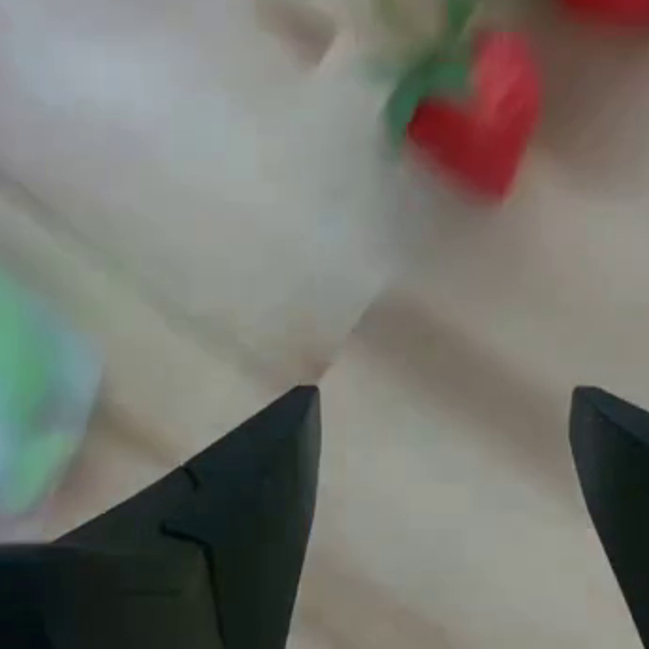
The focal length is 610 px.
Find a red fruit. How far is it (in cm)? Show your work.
Position in the image: (471, 132)
Endpoints: (445, 172), (532, 56)
Apparent span = √((532 - 445)² + (172 - 56)²) = 145 px
True span ≈ 2.8 cm
Distance from the camera = focal length · true span / apparent span = 610 · 2.8 / 145 = 11.8 cm
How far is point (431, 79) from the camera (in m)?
0.119
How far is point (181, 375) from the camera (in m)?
0.172
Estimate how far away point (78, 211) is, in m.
0.170
